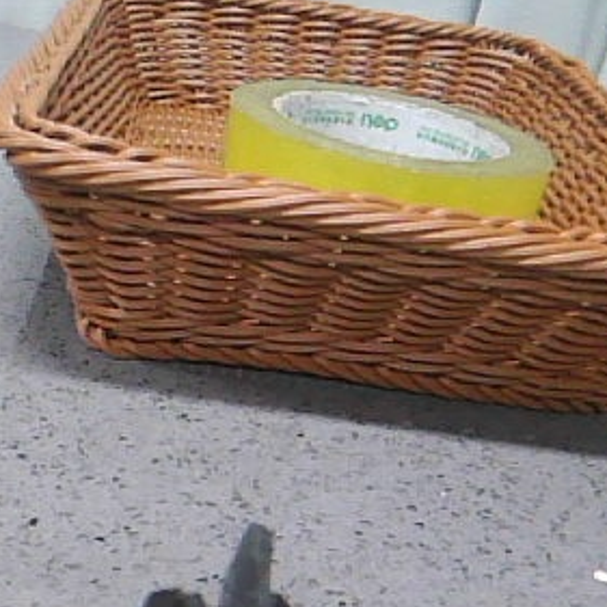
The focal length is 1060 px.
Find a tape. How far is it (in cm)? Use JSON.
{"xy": [303, 130], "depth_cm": 32.9}
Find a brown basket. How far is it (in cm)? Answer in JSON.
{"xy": [562, 312], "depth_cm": 28.7}
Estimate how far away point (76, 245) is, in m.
0.29
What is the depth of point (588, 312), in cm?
28.6
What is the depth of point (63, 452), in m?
0.27
